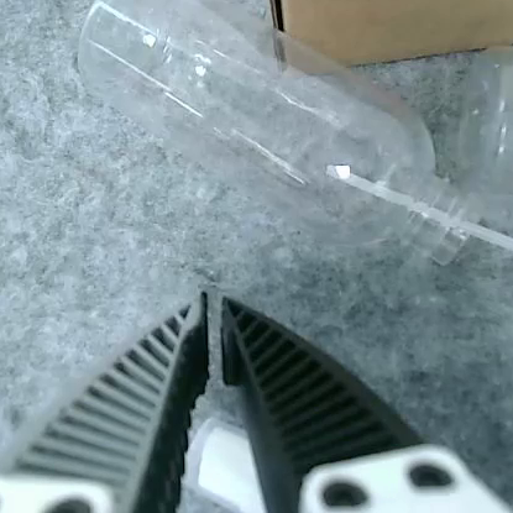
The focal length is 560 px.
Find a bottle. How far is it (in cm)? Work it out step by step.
Pixel: (278, 120)
Opposite edges: (241, 187), (318, 54)
Span in the image = sqrt((318 - 241)^2 + (187 - 54)^2) = 154 px
True span: about 4.2 cm
Depth = focal length * true span / span in the image = 560 * 4.2 / 154 = 15.3 cm
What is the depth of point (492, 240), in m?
0.14
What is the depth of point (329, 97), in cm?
15.0
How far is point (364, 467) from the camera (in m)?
0.07
